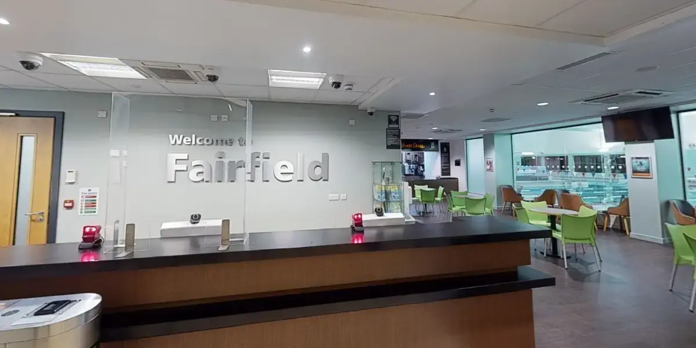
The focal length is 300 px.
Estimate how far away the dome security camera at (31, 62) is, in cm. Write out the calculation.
Opposite edges: (18, 61), (43, 61)
True size ≈ 23.9 cm
Apparent size = 43 - 18 = 25 px
Depth = focal length × true size / apparent size = 300 × 23.9 / 25 = 286.8 cm
